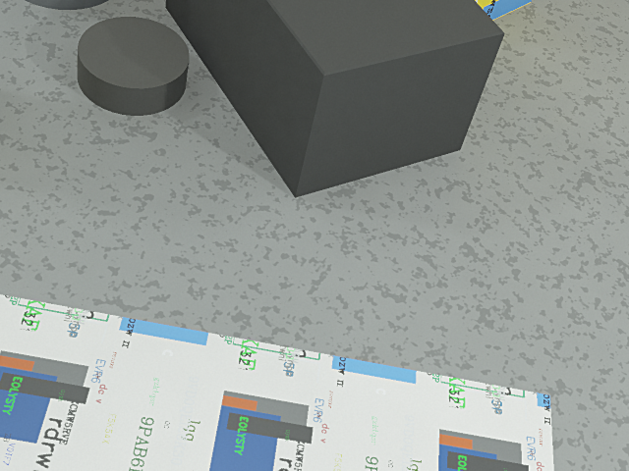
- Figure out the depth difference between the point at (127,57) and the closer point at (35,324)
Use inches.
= 3.3
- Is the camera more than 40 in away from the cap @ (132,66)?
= no
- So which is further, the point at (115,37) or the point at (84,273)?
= point at (115,37)
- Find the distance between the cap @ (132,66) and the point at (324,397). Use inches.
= 7.3
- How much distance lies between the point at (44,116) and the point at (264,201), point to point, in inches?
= 4.2
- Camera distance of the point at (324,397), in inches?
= 16.9
